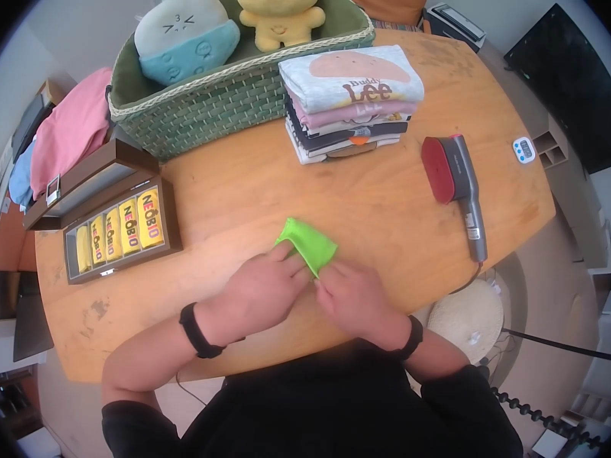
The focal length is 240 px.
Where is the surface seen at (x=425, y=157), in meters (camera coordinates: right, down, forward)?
(0.222, -0.135, 0.380)

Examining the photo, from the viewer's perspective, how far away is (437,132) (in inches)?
16.35

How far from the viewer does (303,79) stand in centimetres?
22.5

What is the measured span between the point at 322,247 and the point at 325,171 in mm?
136

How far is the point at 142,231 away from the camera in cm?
31.1

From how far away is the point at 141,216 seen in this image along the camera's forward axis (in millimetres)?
314

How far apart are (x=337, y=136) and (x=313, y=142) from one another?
0.114 ft

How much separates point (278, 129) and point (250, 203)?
141mm

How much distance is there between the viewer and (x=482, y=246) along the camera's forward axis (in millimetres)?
350

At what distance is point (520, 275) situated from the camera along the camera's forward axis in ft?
3.89

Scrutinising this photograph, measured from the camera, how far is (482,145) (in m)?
0.42

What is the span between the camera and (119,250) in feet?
1.01

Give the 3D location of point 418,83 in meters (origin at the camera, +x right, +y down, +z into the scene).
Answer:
(0.155, -0.204, 0.250)

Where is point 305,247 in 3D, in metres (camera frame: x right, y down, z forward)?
(0.000, 0.025, 0.321)

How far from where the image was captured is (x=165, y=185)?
13.12 inches
